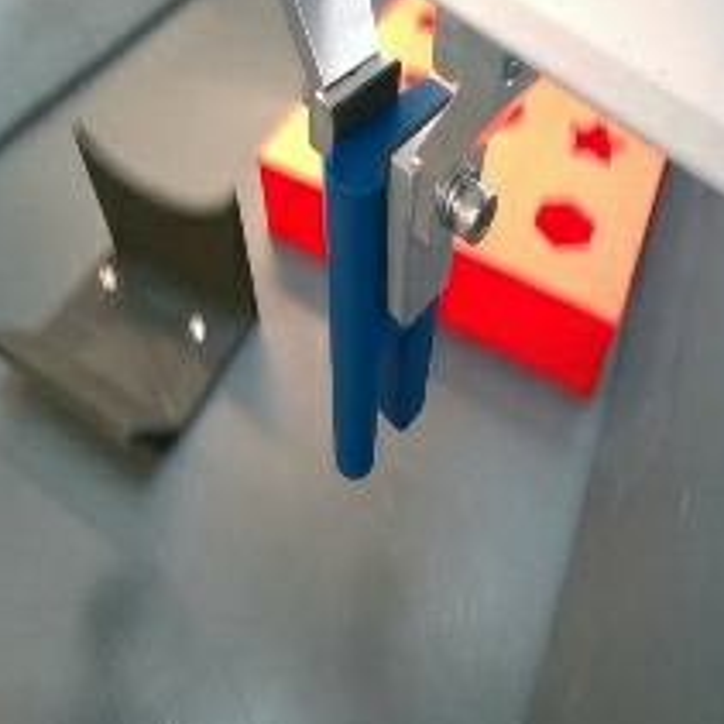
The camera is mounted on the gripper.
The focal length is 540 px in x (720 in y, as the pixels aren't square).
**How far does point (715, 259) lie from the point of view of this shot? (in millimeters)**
299 millimeters

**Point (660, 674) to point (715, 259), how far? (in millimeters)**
191 millimeters

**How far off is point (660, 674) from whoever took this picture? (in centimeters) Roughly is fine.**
19 centimeters

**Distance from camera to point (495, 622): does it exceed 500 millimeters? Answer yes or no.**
no

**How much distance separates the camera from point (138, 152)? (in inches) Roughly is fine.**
17 inches

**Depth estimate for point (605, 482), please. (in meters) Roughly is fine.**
0.26 meters

